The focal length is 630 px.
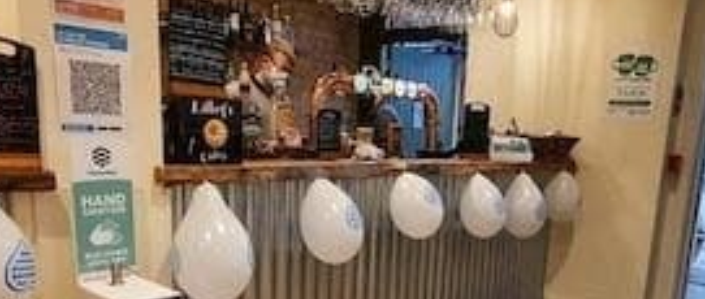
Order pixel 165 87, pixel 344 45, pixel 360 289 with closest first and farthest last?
pixel 165 87 < pixel 360 289 < pixel 344 45

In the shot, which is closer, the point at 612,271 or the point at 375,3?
the point at 375,3

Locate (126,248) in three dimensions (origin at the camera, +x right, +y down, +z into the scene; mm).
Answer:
(-628, 279, 1736)

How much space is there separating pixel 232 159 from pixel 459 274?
1.40m

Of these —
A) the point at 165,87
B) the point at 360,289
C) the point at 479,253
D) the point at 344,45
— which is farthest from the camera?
the point at 344,45

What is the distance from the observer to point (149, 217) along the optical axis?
182cm

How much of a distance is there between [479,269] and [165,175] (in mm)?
1838

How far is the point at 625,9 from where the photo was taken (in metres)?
3.40

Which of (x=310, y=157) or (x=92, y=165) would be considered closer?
(x=92, y=165)

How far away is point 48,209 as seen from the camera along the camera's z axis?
1615mm

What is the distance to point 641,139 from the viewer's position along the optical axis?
3.34 metres

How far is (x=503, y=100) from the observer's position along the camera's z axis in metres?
3.88

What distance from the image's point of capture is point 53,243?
1.62 meters

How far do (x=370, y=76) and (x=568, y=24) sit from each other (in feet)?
4.31

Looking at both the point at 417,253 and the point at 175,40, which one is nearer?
the point at 175,40

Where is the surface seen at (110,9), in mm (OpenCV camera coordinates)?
(-629, -358, 1702)

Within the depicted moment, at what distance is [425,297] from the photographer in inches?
110

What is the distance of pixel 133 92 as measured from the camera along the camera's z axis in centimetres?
176

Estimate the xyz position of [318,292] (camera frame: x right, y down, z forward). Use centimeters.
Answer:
(-13, 54, 232)

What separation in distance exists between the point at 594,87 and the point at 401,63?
8.27 ft

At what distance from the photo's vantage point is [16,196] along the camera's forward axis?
61.9 inches

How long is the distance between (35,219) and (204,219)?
1.39ft

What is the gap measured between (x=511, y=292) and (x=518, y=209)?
62cm
